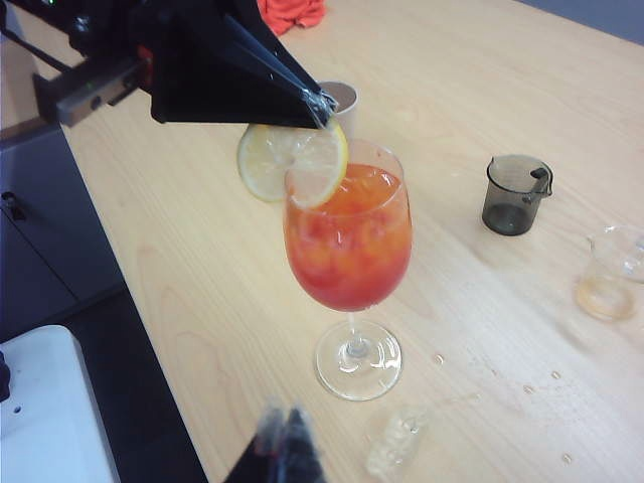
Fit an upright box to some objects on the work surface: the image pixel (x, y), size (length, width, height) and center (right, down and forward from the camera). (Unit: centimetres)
1. wine glass: [349, 252]; [7.4, 6.9, 19.5]; [2.2, 3.6, 31.2] cm
2. black plastic measuring cup: [517, 186]; [6.1, 5.9, 6.0]; [19.2, -4.5, 45.4] cm

